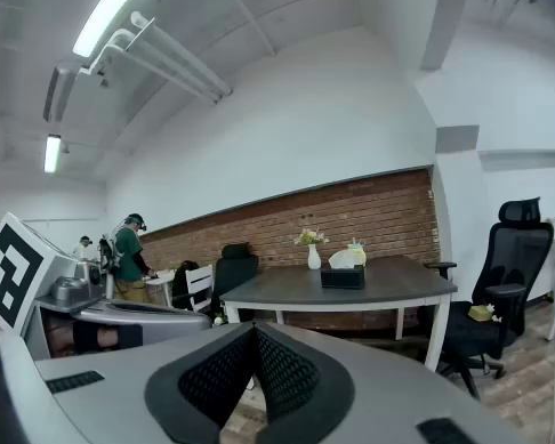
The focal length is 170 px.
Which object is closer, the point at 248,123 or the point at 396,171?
the point at 396,171

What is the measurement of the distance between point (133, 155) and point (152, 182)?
1.002 metres

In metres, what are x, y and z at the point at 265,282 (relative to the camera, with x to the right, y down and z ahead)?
(-0.081, 0.430, 1.172)

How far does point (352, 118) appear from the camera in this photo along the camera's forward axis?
1.317 m

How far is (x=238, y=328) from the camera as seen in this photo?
0.092 meters

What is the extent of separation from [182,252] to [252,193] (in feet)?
4.483

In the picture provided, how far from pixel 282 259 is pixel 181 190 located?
4.990ft

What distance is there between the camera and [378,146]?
125.4 cm

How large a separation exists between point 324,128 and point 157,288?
2398 mm

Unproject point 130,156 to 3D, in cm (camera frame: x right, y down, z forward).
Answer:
(-268.5, -128.7, 247.1)

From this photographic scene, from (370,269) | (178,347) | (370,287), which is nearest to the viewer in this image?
(178,347)

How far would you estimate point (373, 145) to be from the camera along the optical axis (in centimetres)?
126.5

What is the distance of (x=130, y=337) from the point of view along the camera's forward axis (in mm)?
75

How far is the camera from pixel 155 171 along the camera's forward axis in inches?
85.09

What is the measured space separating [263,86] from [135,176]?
2.530 m

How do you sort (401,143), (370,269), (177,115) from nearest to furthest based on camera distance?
(370,269) → (401,143) → (177,115)

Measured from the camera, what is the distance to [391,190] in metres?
1.339

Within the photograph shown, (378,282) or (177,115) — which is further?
(177,115)

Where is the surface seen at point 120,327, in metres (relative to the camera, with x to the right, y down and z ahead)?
(-0.102, 0.068, 0.073)

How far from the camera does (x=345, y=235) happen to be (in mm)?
1461

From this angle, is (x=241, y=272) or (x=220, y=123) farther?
(x=220, y=123)

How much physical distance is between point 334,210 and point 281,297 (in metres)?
0.946

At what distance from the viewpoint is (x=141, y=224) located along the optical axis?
170.4 centimetres
